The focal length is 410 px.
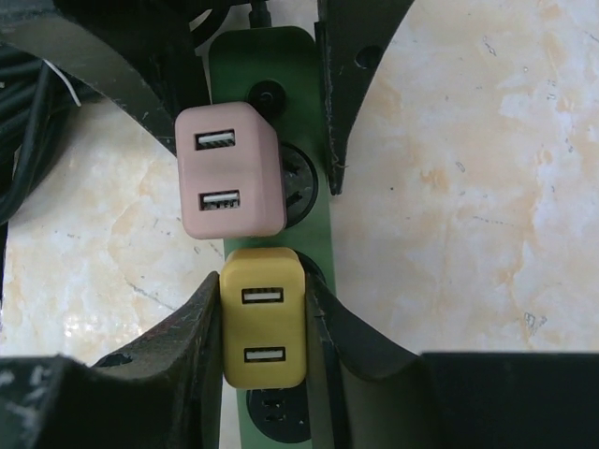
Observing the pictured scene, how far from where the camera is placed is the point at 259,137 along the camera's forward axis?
0.119 m

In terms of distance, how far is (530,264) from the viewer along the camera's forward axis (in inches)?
8.27

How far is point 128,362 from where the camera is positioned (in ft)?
0.231

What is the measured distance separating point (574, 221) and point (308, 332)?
17.0cm

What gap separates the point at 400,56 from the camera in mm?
204

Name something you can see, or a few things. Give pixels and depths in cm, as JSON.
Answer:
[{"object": "pink plug", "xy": [226, 182], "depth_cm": 11.6}, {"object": "strip", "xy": [281, 65], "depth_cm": 16.2}, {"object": "yellow plug", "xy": [263, 322], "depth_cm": 11.9}]

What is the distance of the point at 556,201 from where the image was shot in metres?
0.211

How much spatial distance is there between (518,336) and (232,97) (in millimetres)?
182

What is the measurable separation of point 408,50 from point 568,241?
0.127 metres

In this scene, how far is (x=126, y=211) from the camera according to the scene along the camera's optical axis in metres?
0.194

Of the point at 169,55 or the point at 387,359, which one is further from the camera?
the point at 169,55

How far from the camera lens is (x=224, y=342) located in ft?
0.348

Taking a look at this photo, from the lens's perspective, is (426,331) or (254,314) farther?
(426,331)

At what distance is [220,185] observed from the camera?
0.116 metres

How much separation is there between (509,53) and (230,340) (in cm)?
19.6

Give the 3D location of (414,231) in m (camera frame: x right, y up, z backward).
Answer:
(0.057, -0.004, -0.205)

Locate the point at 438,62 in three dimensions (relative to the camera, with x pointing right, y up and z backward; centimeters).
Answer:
(6.9, 8.1, -20.5)

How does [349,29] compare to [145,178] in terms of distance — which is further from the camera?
[145,178]
